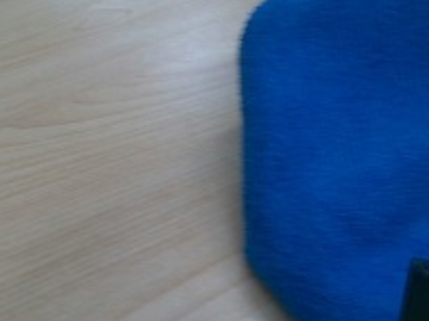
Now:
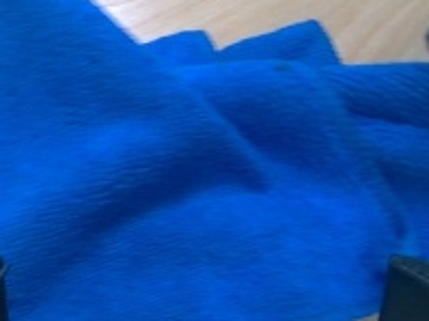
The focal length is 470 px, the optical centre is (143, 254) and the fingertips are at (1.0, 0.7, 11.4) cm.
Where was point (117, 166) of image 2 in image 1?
out of view
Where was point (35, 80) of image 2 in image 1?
[407, 41]
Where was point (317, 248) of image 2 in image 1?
out of view
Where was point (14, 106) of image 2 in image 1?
[376, 63]
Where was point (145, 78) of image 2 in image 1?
out of view
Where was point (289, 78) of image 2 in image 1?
out of view
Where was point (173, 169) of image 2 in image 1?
out of view
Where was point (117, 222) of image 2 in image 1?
out of view
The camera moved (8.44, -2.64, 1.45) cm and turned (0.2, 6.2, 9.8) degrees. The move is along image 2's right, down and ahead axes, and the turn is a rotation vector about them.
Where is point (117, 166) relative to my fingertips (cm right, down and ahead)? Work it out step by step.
In image 1: out of view, so can't triangulate
Estimated depth ≈ 13.5 cm
Right of the camera = (x − centre x) × depth ÷ focal length = (117 − 143) × 13.5 ÷ 470 = -0.7 cm
Down from the camera = (y − centre y) × depth ÷ focal length = (166 − 254) × 13.5 ÷ 470 = -2.5 cm
Offset = (right, down, depth) − fingertips = (-0.7, -2.5, 13.5) − (1.0, 0.7, 11.4) = (-1.7, -3.2, 2.1) cm
Is that point where the fingertips would close? no
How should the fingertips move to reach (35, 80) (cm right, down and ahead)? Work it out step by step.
In image 1: (407, 41)
Lens distortion: small
Without the rotation = (407, 41) rotated by (-0.2, -6.2, -9.8) degrees = (306, 18)
Parallax in x = 306 − 35 = 271 px
Pixels from centre = 306 − 143 = 163 px
Depth = (focal length × move right − pixels from centre × move ahead) ÷ parallax = (470 × 8.44 − 163 × 1.45) ÷ 271 = (3966.8 − 236.35) ÷ 271 = 3730.45 ÷ 271 = 13.8 cm
Right of the camera = (x − centre x) × depth ÷ focal length = (35 − 143) × 13.8 ÷ 470 = -3.2 cm
Down from the camera = (y − centre y) × depth ÷ focal length = (80 − 254) × 13.8 ÷ 470 = -5.1 cm
Offset = (right, down, depth) − fingertips = (-3.2, -5.1, 13.8) − (1.0, 0.7, 11.4) = (-4.2, -5.8, 2.4) cm
Is that point where the fingertips would close? no
